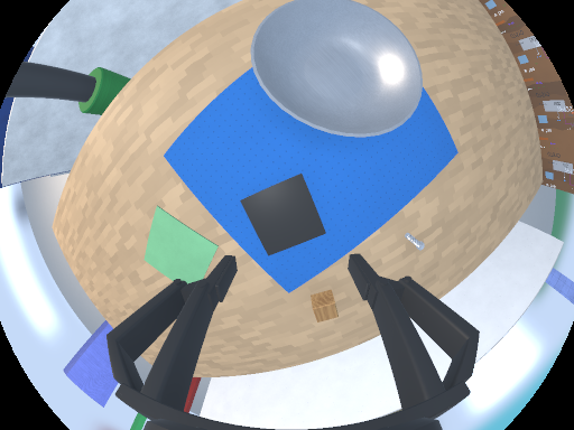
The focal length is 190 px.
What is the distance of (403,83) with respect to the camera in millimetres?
149

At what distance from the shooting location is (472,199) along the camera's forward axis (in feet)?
0.70

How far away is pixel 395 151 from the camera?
20.1cm

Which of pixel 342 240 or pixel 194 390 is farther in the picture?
pixel 194 390

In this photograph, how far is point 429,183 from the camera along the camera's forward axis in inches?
8.28

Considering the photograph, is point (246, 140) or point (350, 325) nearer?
point (246, 140)

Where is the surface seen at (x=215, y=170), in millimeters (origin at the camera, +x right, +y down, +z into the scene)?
(-85, -53, 212)

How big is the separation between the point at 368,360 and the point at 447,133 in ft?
1.90

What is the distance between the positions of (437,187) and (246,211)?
0.876 feet

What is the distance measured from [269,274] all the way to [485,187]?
16.07 inches

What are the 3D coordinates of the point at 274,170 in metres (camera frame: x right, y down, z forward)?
(-0.015, -0.050, 0.212)

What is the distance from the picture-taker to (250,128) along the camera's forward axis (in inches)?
7.81

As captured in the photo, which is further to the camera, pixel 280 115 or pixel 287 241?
pixel 287 241

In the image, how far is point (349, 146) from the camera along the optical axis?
20.2cm

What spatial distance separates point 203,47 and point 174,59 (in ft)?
0.15

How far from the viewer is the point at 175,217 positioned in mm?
230

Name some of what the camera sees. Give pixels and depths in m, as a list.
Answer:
- bolt [418, 243]: 0.225 m
- tile [284, 215]: 0.221 m
- bowl [338, 66]: 0.171 m
- block [324, 306]: 0.227 m

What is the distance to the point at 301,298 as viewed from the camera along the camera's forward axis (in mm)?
260
